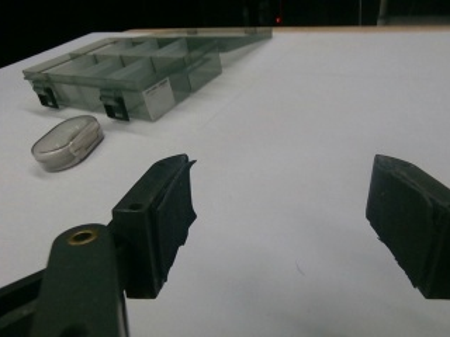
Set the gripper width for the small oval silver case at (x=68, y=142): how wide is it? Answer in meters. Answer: 0.058 metres
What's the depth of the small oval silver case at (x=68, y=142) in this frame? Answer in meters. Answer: 0.247 metres
